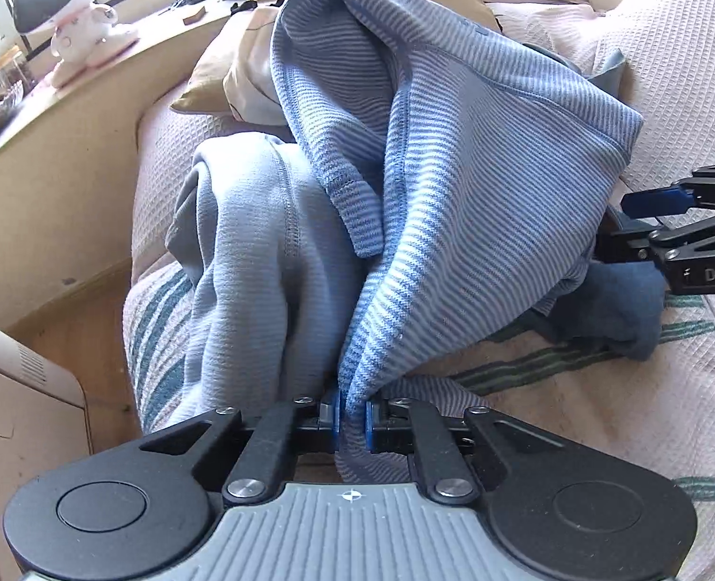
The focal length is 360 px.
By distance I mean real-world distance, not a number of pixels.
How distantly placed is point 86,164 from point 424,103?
25.61 inches

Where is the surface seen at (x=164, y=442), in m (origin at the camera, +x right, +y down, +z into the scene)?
(-0.050, 0.039, 0.076)

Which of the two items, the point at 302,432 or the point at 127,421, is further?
the point at 127,421

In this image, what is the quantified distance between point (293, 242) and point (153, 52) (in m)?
0.524

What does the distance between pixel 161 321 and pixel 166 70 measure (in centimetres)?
43.5

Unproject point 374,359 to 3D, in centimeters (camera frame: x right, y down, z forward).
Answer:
(0.6, 2.2, 11.4)

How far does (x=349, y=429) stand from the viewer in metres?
0.117

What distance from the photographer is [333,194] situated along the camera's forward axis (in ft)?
0.460

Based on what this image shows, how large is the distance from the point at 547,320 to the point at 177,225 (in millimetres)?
294

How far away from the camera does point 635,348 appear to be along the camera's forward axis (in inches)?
8.70

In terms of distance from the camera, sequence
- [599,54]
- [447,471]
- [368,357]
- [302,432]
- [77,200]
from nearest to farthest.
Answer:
[447,471] → [302,432] → [368,357] → [599,54] → [77,200]

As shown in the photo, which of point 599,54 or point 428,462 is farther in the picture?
point 599,54

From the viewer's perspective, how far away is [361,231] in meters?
0.139

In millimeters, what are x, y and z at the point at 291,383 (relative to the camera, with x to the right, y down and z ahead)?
(-27, 38, 140)

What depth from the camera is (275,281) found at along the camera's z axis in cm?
13.1

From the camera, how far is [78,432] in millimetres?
371

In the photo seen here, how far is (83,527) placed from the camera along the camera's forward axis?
38 millimetres

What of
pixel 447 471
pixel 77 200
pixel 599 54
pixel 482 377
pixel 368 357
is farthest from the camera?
pixel 77 200

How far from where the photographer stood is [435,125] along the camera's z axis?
0.130 metres

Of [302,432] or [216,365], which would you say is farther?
[216,365]

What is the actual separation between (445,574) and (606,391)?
10.60 inches

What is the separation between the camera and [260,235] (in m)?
0.128

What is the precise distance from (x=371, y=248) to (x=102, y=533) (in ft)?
0.418
